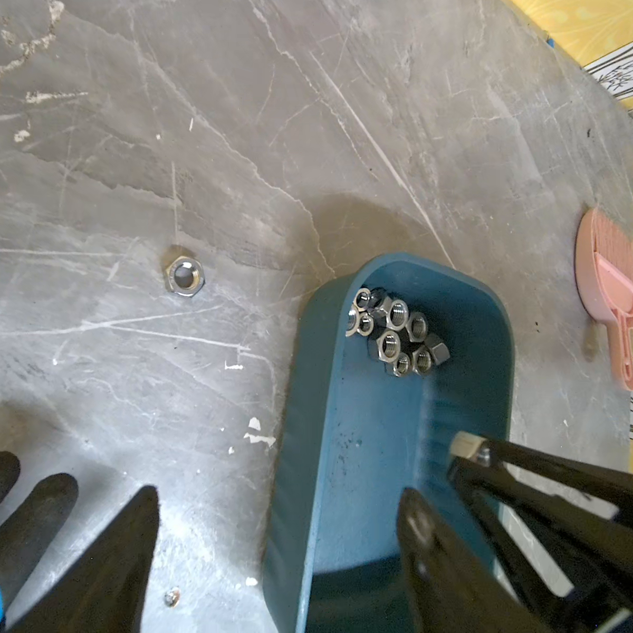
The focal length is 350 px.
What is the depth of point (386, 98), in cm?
29.9
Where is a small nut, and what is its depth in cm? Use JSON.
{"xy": [397, 367], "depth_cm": 29.1}
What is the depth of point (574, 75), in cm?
46.0
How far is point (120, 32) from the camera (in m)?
0.203
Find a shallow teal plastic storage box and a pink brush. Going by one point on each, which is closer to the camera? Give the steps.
Shallow teal plastic storage box: pixel (370, 425), depth ≈ 27.8 cm
Pink brush: pixel (608, 278), depth ≈ 44.0 cm
Comparison: 27.8 < 44.0
Closer to the camera: shallow teal plastic storage box
